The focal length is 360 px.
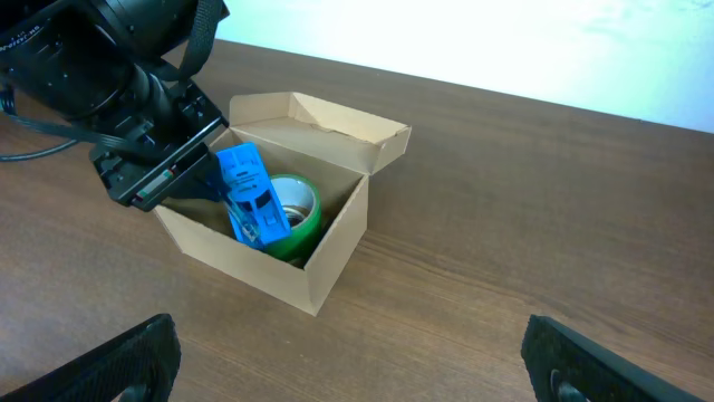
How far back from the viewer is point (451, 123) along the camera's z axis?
2.030ft

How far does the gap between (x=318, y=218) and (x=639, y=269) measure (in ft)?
1.29

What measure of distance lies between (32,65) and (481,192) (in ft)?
1.59

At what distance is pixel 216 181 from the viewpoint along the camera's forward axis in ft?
1.08

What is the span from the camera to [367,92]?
0.68m

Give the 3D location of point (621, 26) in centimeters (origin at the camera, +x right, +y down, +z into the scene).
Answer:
(40.7, -26.3, 54.4)

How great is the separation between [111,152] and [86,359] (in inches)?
10.51

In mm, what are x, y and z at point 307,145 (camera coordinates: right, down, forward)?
(-58, -67, 450)

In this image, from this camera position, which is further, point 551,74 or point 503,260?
point 551,74

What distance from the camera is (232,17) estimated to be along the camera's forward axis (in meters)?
0.78

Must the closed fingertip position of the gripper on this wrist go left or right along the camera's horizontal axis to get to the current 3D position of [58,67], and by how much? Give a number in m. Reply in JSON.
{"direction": "left", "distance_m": 0.159}

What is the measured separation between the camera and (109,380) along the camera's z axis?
0.07 metres

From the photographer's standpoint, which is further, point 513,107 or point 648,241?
point 513,107

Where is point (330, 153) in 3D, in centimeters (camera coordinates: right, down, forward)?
(-2.8, -5.6, 44.1)

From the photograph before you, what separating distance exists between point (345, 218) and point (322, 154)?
9.6 centimetres

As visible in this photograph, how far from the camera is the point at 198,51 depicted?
0.22 m

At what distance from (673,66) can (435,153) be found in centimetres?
39.1

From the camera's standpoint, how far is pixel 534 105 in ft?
2.15

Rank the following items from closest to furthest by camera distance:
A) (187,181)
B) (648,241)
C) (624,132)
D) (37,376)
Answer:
(187,181), (37,376), (648,241), (624,132)

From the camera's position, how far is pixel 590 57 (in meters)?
0.59

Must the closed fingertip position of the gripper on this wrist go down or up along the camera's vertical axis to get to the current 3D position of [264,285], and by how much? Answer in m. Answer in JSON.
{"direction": "down", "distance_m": 0.059}

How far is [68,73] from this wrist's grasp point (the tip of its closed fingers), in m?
0.22

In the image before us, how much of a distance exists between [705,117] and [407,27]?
51.8 centimetres

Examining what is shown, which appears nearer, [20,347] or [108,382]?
[108,382]

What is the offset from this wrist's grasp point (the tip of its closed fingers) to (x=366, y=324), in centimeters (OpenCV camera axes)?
(1.4, 10.0, 29.7)

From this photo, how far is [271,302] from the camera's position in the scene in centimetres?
40.9

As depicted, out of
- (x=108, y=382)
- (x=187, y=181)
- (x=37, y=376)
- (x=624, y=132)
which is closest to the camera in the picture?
(x=108, y=382)
